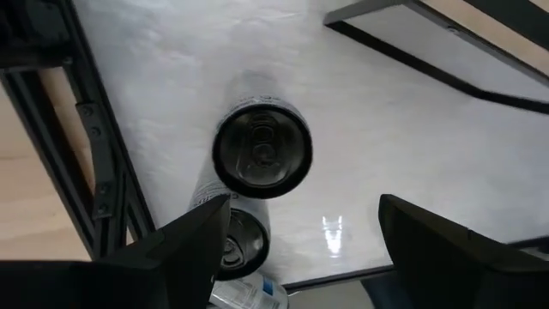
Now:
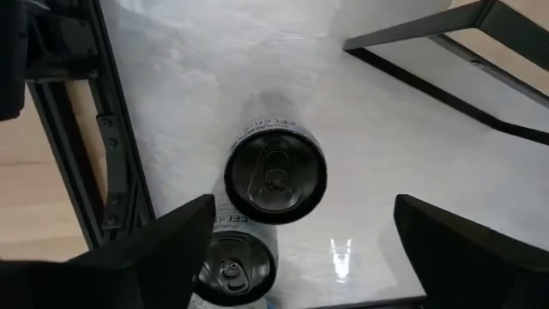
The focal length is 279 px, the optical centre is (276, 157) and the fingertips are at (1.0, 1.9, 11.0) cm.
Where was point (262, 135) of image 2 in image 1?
[246, 111]
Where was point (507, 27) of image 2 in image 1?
out of view
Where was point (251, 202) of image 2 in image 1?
[241, 179]
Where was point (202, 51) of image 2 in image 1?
[181, 31]
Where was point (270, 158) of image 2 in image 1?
[256, 133]
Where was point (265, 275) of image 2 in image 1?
[259, 249]
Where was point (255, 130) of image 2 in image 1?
[239, 106]
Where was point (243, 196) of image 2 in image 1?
[232, 173]
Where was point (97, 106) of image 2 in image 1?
[75, 94]
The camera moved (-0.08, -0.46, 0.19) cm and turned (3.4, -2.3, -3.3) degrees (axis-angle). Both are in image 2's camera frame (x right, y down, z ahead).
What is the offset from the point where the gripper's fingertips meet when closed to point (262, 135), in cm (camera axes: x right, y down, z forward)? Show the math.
In image 1: (246, 111)
Lens distortion: small
With the camera's turn undone = (246, 111) rotated by (-3.4, 2.3, 3.3) degrees = (260, 127)
Disparity in y = 127 - 135 = -8 px, too small to triangulate
Estimated depth ≈ 14.2 cm
Right of the camera = (x - centre x) × depth / focal length = (262 - 276) × 14.2 / 279 = -0.7 cm
Down from the camera = (y - centre y) × depth / focal length = (135 - 157) × 14.2 / 279 = -1.1 cm
From the fingertips = (right, down, depth) - fingertips = (-0.7, -1.1, 14.2) - (1.0, 1.9, 11.0) = (-1.7, -3.0, 3.2) cm
Would closing now pinch that exact spot? no
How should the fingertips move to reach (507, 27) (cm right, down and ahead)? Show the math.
In image 1: out of view, so can't triangulate
Estimated depth ≈ 9.9 cm
Right of the camera ≈ 8.3 cm
Down from the camera ≈ -4.7 cm
From the fingertips = (right, down, depth) - fingertips = (8.3, -4.7, 9.9) - (1.0, 1.9, 11.0) = (7.3, -6.6, -1.1) cm
Would closing now pinch that exact spot? no
